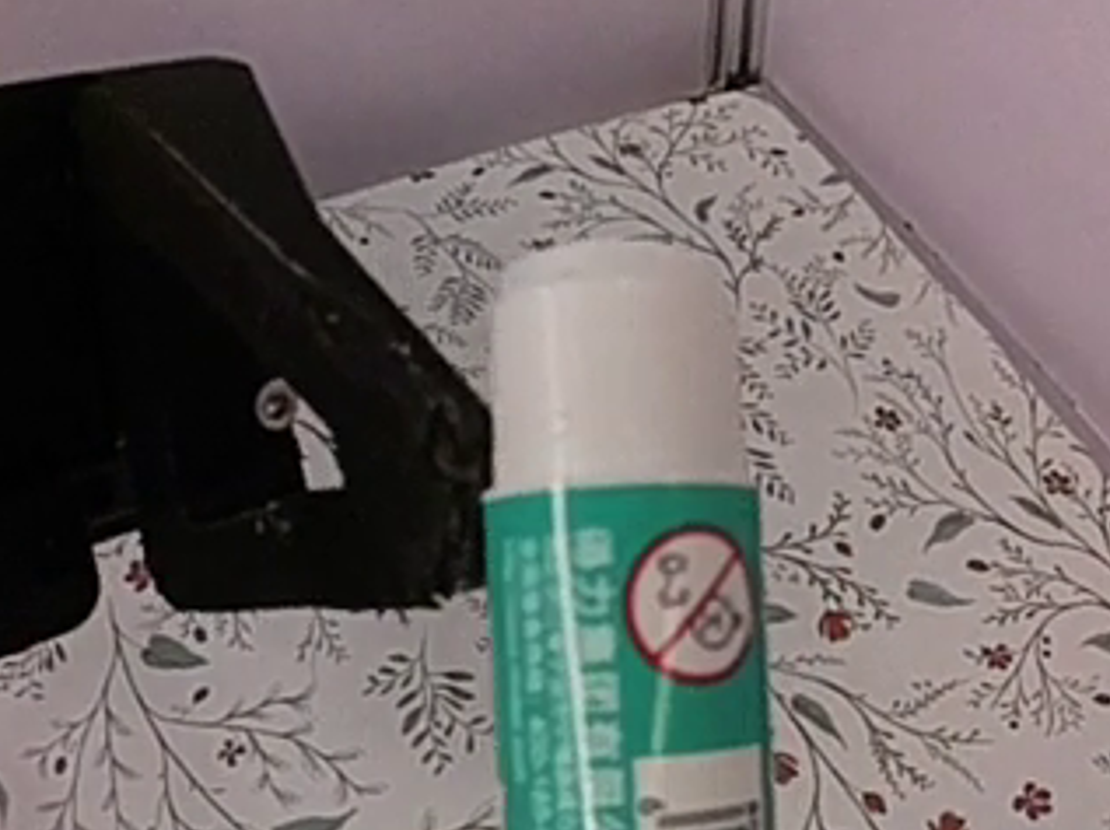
<question>Given a 4 cm finger opening, is the small white cap @ 614,330 narrow enough? Answer in JSON.</question>
<answer>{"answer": true}</answer>
<question>Toward the small white cap @ 614,330, how far does the glue stick @ 621,513 need to go in each camera direction: left/right, up/down, forward/back? Answer in cm. Count right and up and forward as positive. Answer in JSON.</question>
<answer>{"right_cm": 0.0, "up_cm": 1.2, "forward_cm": 0.2}</answer>
